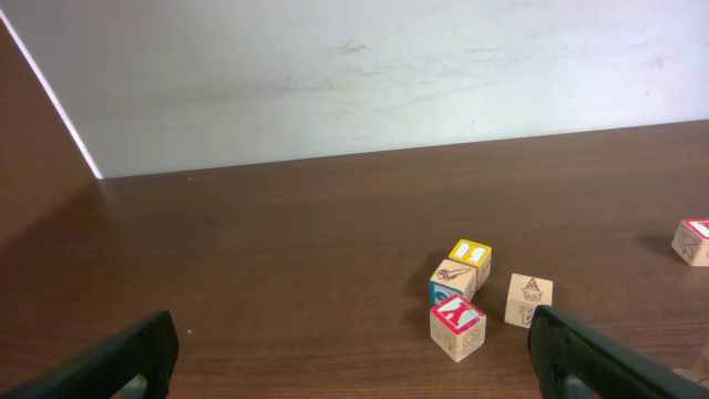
Prompt: How far would my fingertips travel in a straight line to get to the picture block at (x=459, y=320)? Use centimeters.
Response: 19.0

